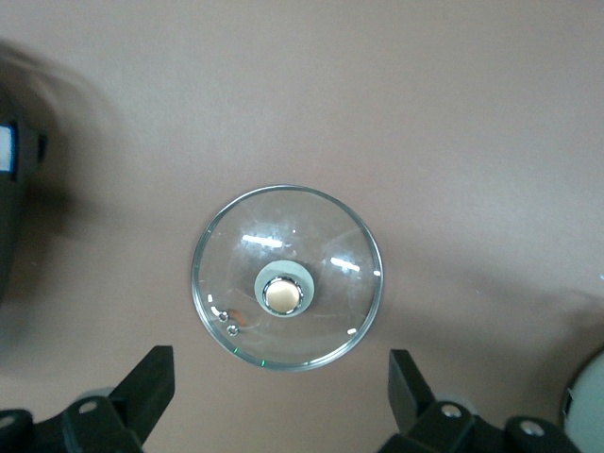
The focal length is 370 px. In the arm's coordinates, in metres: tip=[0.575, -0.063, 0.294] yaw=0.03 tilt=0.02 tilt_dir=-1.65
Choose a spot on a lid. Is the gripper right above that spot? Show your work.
Lid: pixel (288, 277)
Going straight down, the gripper lands at: (297, 256)
Error right in the image ≈ -0.011 m
Error up in the image ≈ -0.018 m
Image right, in the arm's axes = (cos(yaw), sin(yaw)) = (cos(0.03), sin(0.03)) = (1.000, 0.030)
Image up, in the arm's axes = (-sin(yaw), cos(yaw)) = (-0.030, 1.000)
Move = error right × image right + error up × image up = -0.011 × (1.000, 0.030) + (-0.018) × (-0.030, 1.000) = (-0.010, -0.018) m
Target = tip + move = (0.575, -0.063) + (-0.010, -0.018) = (0.565, -0.081) m
Distance to move = √((-0.010)² + (-0.018)²) = 0.021 m
Lined up (within 0.02 m)? 0.021 ≥ 0.02, so no
